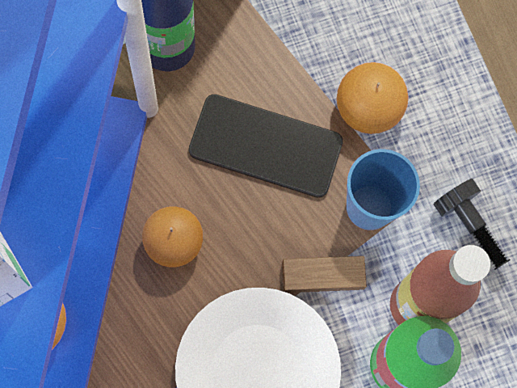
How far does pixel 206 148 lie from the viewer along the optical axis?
1.11m

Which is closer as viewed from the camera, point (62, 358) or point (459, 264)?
point (459, 264)

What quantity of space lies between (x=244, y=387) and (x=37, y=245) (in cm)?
32.5

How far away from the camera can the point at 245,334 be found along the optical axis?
41.91 inches

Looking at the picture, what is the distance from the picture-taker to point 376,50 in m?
1.15

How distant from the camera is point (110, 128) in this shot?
109.8cm

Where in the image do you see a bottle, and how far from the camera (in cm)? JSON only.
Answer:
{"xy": [441, 284], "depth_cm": 91.0}

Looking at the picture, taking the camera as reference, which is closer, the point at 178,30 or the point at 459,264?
the point at 459,264

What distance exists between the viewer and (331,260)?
1.07 m

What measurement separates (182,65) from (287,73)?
113 millimetres

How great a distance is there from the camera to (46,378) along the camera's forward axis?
103.3 cm

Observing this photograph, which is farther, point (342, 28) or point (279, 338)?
point (342, 28)

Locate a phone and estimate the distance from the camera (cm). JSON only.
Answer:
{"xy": [266, 145], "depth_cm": 111.0}

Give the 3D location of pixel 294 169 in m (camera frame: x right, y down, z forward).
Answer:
(0.038, -0.026, 1.105)

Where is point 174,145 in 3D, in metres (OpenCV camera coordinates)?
(-0.089, -0.051, 1.115)

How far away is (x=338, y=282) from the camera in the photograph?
1.06m

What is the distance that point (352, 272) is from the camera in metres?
1.07

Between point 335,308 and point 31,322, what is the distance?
37.8 centimetres

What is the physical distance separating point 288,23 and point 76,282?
0.36 m
